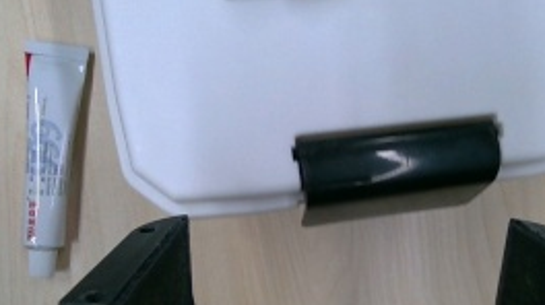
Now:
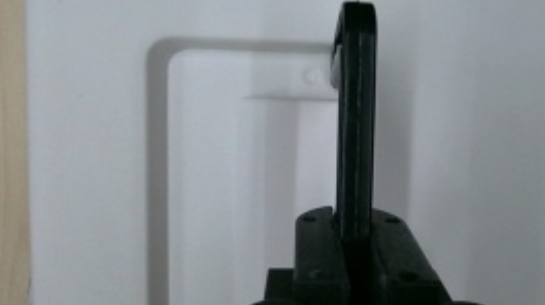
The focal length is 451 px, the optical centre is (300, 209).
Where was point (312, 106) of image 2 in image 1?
out of view
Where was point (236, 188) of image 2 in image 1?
out of view
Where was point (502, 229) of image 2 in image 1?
out of view
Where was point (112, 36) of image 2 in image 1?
out of view
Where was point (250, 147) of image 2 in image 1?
out of view
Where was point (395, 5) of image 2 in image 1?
out of view
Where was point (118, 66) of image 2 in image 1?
out of view
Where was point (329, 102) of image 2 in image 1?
out of view
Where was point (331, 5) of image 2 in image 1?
out of view
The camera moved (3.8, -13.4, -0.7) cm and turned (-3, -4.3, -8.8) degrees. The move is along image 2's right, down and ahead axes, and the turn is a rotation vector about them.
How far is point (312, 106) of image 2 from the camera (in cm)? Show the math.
In image 1: out of view, so can't triangulate
Depth ≈ 11.9 cm
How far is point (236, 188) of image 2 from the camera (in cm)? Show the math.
In image 1: out of view, so can't triangulate
Depth ≈ 12.0 cm
